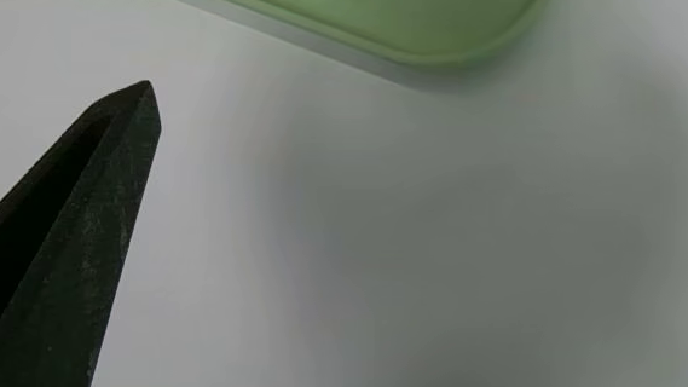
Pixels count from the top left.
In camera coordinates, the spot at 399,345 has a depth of 22.0 cm.
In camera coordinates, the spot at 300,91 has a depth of 23.8 cm.
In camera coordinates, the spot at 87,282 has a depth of 9.3 cm.
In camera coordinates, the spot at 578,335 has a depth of 20.7 cm.
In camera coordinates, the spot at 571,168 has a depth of 21.2 cm.
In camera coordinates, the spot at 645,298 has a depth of 20.3 cm.
